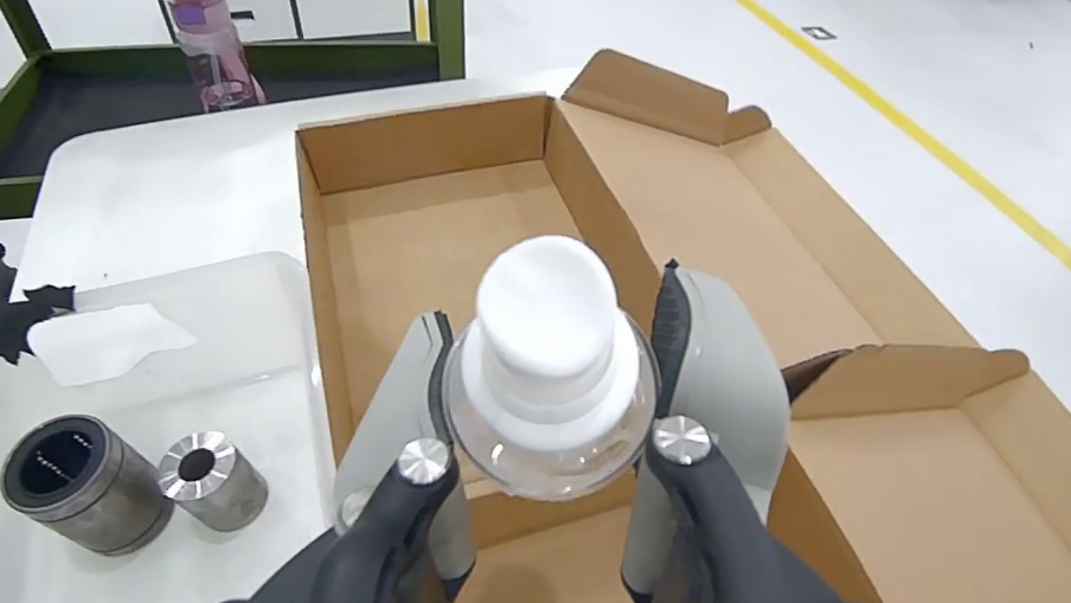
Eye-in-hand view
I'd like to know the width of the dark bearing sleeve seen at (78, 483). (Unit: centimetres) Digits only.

5.5

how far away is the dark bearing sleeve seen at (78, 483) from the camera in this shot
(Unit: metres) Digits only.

0.258

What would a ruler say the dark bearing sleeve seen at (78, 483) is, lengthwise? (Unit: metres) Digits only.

0.083

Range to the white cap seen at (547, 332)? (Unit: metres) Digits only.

0.083

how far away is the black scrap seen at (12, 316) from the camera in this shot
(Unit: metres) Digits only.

0.280

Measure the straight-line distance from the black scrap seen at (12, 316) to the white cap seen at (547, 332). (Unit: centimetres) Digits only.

35.0

